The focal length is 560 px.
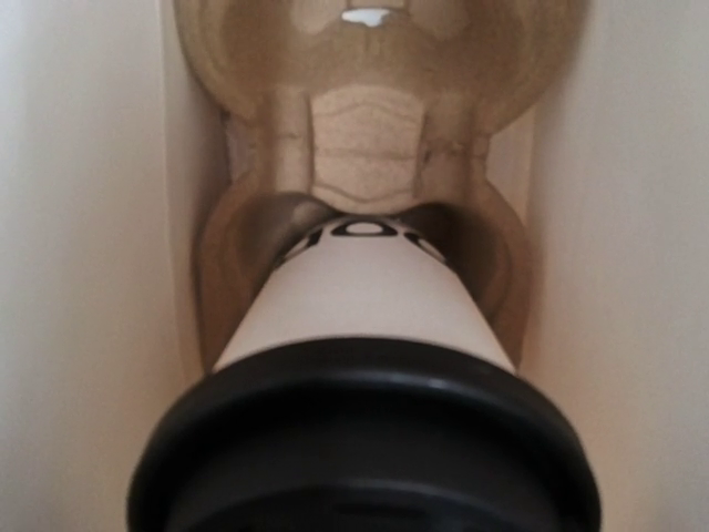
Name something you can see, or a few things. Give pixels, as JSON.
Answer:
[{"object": "cup", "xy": [366, 316]}, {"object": "pulp carrier", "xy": [366, 133]}]

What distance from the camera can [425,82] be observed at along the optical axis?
163mm
